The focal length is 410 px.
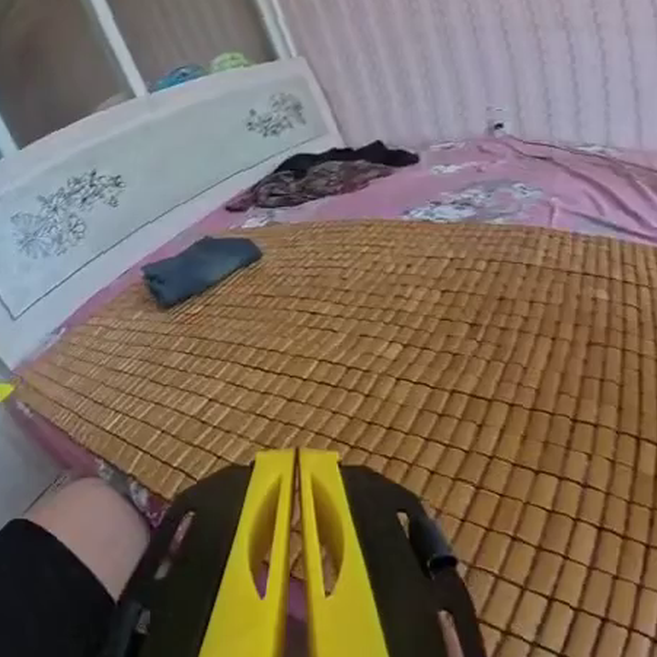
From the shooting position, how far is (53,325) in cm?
119.2

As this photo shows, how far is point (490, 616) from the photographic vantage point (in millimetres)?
265

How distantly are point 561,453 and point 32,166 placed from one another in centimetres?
157.9

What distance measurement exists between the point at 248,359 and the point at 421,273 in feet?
1.203

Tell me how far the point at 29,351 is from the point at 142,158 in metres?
0.814

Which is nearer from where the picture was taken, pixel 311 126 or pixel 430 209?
pixel 430 209

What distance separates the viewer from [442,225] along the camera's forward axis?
988mm

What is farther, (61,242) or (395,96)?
(395,96)

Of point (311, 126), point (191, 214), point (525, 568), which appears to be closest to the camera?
point (525, 568)

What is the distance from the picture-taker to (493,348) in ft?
1.839

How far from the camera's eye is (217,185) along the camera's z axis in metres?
1.692

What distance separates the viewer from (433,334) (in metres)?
0.621

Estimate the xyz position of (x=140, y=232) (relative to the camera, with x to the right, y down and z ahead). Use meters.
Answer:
(-0.677, -0.386, 1.441)

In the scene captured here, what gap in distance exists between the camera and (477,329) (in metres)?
0.607

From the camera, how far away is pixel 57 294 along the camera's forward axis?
47.50 inches

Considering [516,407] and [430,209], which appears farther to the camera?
[430,209]

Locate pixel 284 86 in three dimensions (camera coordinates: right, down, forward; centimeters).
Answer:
(-19.1, -124.1, 196.3)

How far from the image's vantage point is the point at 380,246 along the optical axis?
943mm

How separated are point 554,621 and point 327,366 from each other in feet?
1.468

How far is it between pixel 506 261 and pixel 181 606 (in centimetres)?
81.7

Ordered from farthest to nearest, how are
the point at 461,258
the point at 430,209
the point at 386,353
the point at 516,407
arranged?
the point at 430,209 → the point at 461,258 → the point at 386,353 → the point at 516,407

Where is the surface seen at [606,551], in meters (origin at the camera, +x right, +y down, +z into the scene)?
(0.260, 0.179, 0.286)

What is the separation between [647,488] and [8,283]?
1560mm
